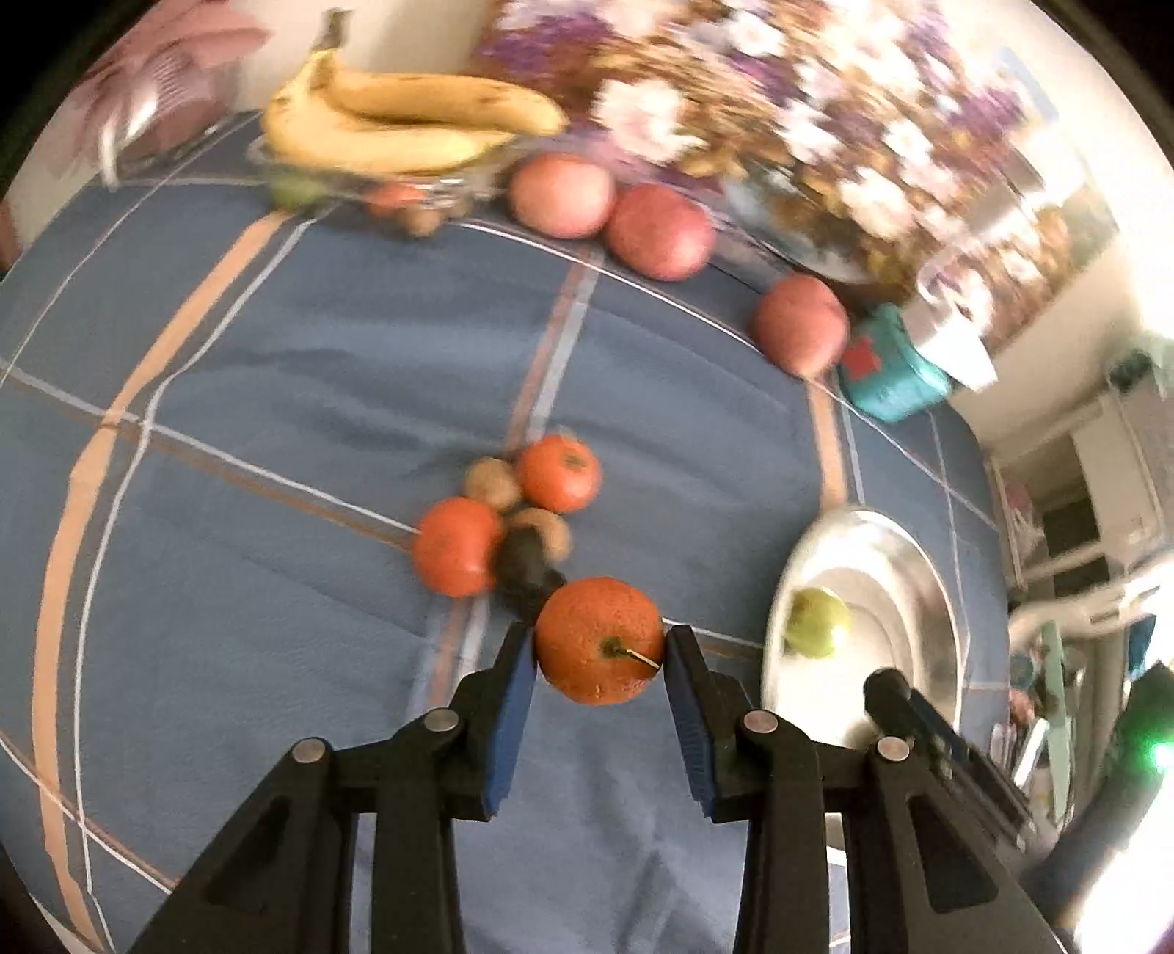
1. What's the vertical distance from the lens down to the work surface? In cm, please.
It's 19.2 cm up.
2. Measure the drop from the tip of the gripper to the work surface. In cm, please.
The tips are 6.6 cm up.
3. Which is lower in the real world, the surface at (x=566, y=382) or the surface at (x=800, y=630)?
The surface at (x=566, y=382) is lower.
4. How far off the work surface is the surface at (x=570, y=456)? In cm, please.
It's 2.5 cm up.
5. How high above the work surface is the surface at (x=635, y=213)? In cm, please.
It's 3.9 cm up.
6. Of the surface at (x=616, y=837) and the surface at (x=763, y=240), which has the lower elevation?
The surface at (x=616, y=837) is lower.
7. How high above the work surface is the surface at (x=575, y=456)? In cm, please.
Its height is 2.5 cm.
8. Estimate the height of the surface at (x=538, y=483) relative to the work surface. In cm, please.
Its height is 1.9 cm.
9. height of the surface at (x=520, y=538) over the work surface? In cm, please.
Its height is 3.5 cm.
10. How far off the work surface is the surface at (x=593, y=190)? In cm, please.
Its height is 4.2 cm.
